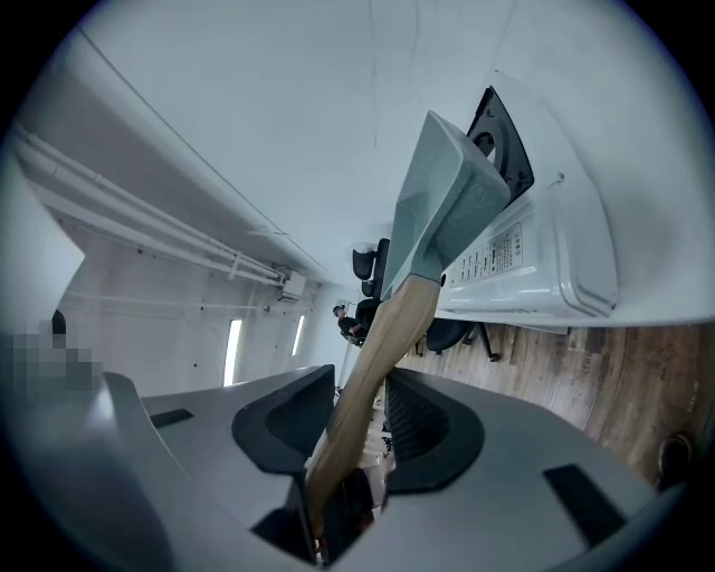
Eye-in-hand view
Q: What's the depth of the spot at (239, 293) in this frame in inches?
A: I'd estimate 122.0 inches.
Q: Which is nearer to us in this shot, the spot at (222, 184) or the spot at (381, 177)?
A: The nearer one is the spot at (381, 177).
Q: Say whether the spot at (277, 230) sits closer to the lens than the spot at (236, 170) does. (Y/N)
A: N
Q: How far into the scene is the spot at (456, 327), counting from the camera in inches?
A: Approximately 36.0 inches.
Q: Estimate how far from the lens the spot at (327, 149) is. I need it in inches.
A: 25.5 inches, roughly.
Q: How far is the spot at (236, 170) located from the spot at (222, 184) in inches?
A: 13.9 inches or so.
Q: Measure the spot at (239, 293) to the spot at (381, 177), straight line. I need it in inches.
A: About 140.8 inches.
